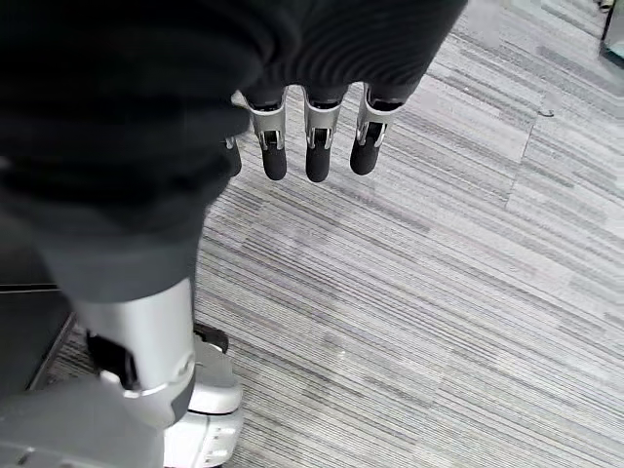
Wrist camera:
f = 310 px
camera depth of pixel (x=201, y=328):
51.6 centimeters
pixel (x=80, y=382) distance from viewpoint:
15.6 centimeters
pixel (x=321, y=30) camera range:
6.7 centimeters
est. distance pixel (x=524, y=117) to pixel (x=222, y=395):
77.1 centimeters
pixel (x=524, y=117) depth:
64.0 centimeters
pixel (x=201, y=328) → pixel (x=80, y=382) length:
37.0 centimeters
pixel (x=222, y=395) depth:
26.6 centimeters
